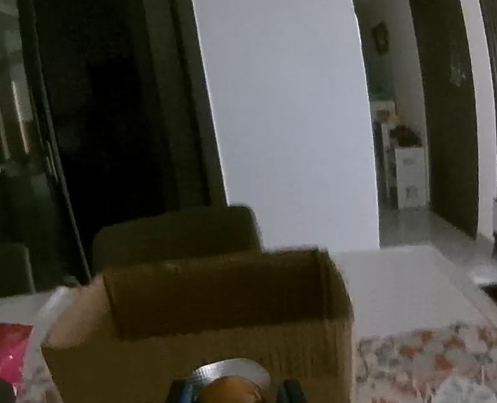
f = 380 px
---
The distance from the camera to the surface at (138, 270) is 0.38m.
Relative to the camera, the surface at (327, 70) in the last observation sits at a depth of 1.40m.
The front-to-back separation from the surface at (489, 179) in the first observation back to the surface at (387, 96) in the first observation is 1.64m.
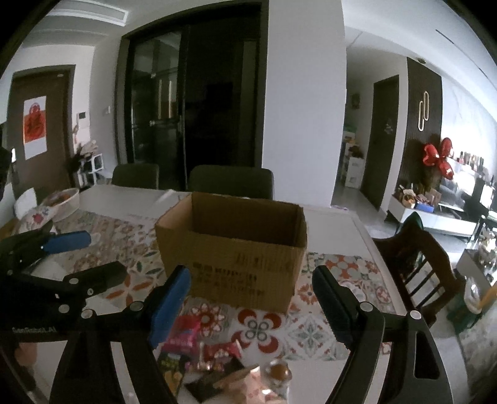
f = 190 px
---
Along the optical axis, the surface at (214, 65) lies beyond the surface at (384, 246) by 0.70m.
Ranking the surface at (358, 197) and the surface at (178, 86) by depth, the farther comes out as the surface at (358, 197).
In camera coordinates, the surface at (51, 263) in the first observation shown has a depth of 1.72m.
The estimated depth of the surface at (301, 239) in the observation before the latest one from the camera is 1.54m.
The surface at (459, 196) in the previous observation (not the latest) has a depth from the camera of 2.84m.
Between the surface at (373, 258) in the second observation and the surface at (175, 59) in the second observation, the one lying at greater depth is the surface at (175, 59) in the second observation.
